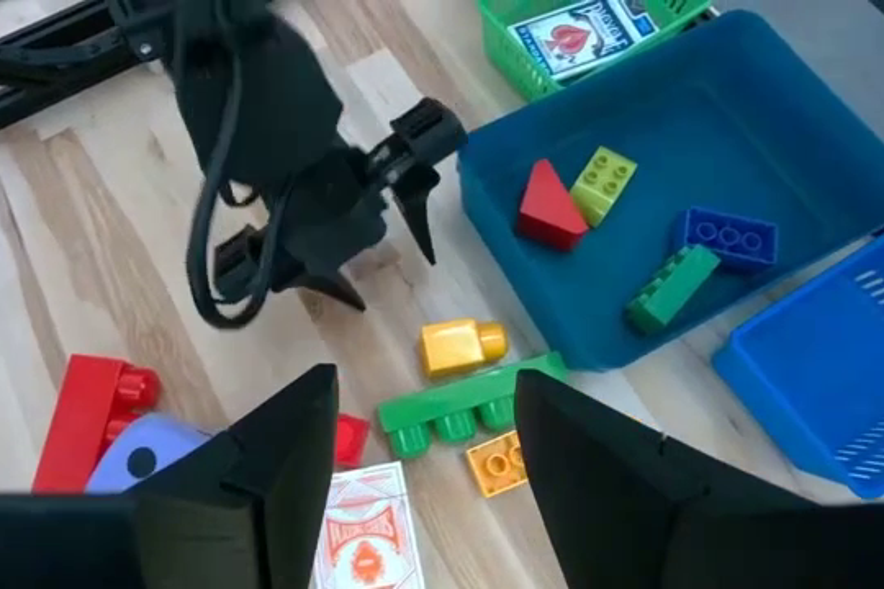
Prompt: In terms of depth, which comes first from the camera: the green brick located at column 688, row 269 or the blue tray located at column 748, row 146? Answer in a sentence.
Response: For the green brick located at column 688, row 269 versus the blue tray located at column 748, row 146, closer to the camera is the green brick.

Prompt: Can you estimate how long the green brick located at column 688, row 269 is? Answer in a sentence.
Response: Physically, the green brick located at column 688, row 269 is about 7.3 centimetres in length.

